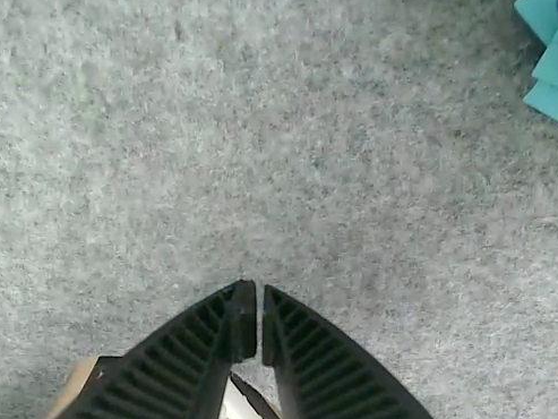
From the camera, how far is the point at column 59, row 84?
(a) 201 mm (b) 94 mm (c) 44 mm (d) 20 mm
a
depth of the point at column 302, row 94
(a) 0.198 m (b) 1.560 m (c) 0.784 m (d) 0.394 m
a
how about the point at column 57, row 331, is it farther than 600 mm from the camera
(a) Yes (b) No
b
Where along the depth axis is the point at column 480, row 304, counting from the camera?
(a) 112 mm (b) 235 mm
b
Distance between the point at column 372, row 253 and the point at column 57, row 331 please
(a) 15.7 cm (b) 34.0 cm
a
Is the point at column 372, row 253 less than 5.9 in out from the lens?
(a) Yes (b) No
b
